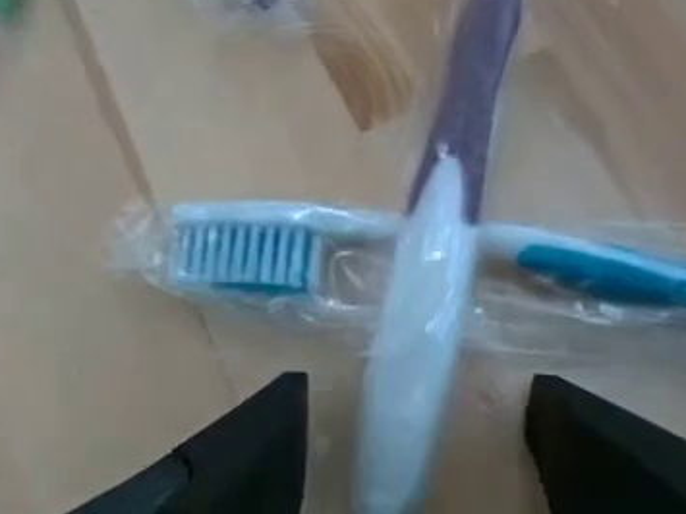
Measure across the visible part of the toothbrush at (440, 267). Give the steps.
Actual span ≈ 1.4 cm
Edge pixels: (395, 257), (472, 275)
Apparent span = √((472 − 395)² + (275 − 257)²) = 79 px
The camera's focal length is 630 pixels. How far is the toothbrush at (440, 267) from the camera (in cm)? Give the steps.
Distance from the camera = focal length × actual span ÷ apparent span = 630 × 1.4 ÷ 79 = 11.2 cm
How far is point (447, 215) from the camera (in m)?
0.11
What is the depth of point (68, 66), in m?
0.14
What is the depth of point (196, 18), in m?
0.14
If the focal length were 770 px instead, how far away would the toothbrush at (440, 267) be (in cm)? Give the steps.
Distance from the camera = focal length × actual span ÷ apparent span = 770 × 1.4 ÷ 79 = 13.6 cm
